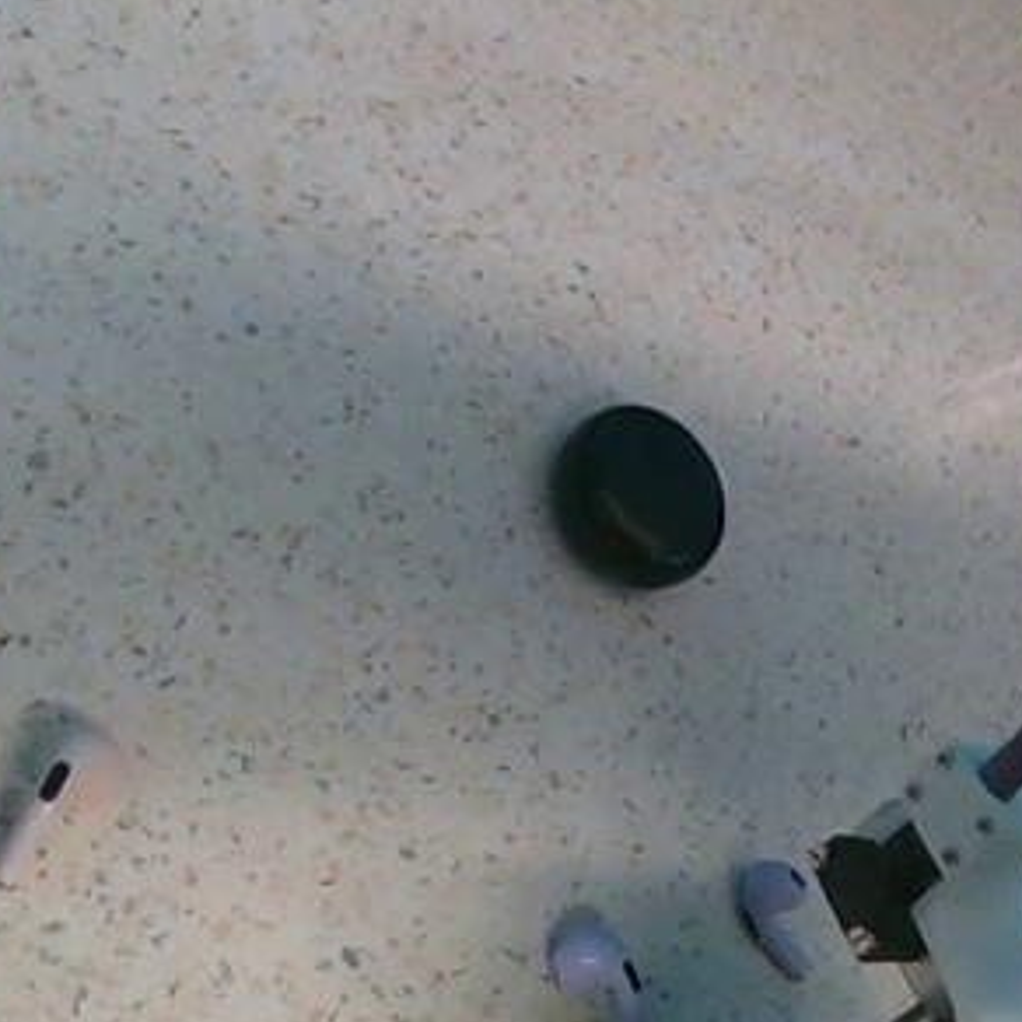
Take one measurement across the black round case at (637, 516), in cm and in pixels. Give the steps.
True size ≈ 4.7 cm
Edges: (637, 407), (637, 586)
Apparent size = 586 - 407 = 179 px
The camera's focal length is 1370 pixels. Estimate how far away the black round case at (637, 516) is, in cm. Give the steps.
Depth = focal length · true size / apparent size = 1370 · 4.7 / 179 = 36.0 cm
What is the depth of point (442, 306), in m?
0.350
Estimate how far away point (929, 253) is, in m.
0.505
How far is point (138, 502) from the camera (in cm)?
28.2
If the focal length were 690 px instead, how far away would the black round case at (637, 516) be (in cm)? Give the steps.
Depth = focal length · true size / apparent size = 690 · 4.7 / 179 = 18.1 cm
